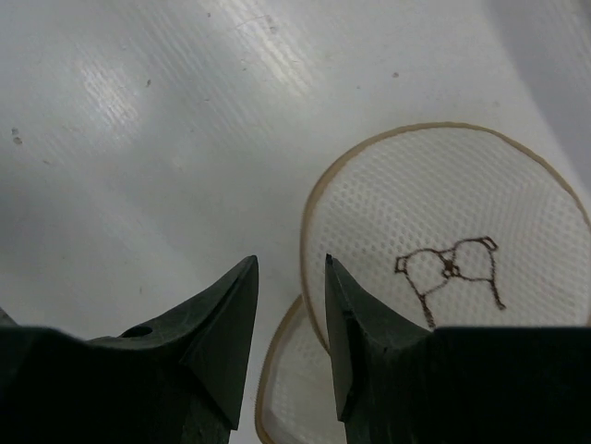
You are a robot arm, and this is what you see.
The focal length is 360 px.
Input: Looking at this photo, what's the depth of the point at (399, 126)? No need to be exact.
Output: 22cm
Input: Please report the distance between the lens and the point at (234, 21). No need to be exact.
Output: 20cm
Input: Distance of the point at (122, 131) from the lens? No need to be exact.
Output: 21cm
Input: Is it the case that the point at (211, 234) is closer to the camera than the point at (533, 378)? Write 1 for yes and 0 for no.
Output: 0
Input: Depth difference? the point at (419, 113) vs. the point at (455, 302). No need to be exact.
Output: 3cm
